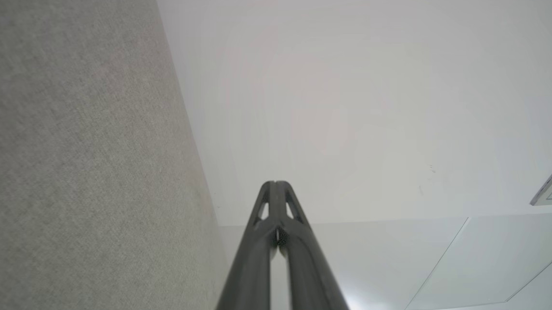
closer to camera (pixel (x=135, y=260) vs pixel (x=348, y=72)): Pixel (x=135, y=260).
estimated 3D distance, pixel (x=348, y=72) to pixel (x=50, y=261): 50.0 centimetres.
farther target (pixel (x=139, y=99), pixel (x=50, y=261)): Pixel (x=139, y=99).
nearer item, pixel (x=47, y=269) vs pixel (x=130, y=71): Pixel (x=47, y=269).
